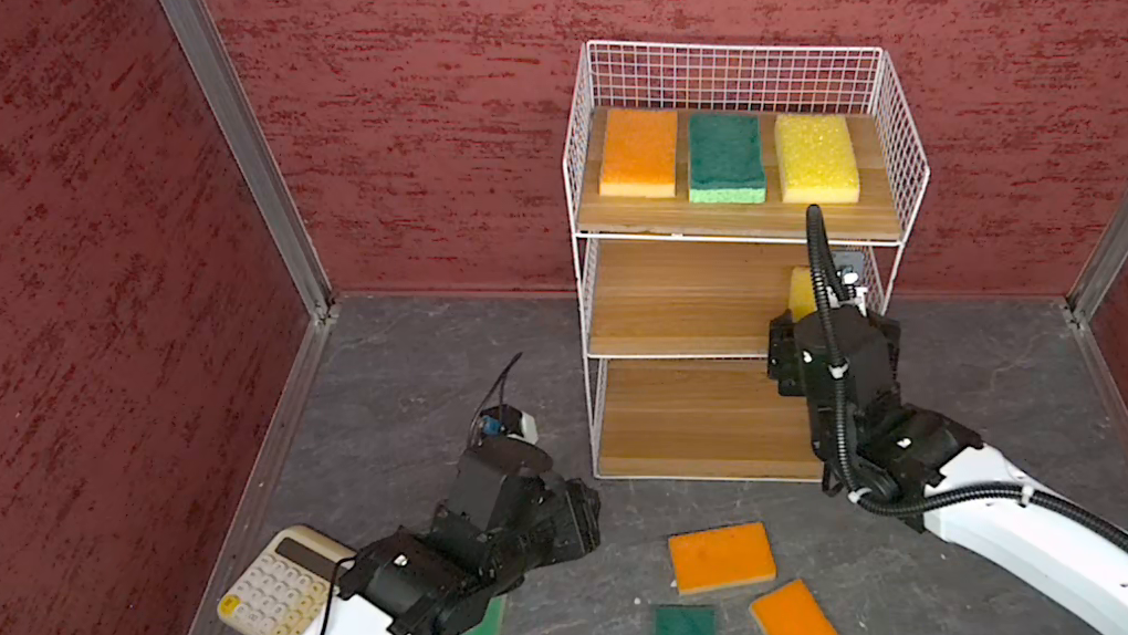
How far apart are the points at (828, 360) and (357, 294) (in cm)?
90.8
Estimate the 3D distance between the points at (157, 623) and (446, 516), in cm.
53.3
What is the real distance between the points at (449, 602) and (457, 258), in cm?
77.8
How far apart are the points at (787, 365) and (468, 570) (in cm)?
32.8
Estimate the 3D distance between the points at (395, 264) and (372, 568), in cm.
78.0
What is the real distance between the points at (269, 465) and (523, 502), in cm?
66.8
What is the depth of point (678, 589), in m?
0.93
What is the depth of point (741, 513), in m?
1.01
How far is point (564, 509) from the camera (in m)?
0.70
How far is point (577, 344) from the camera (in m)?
0.84
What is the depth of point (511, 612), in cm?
92.1
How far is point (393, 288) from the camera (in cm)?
128.1
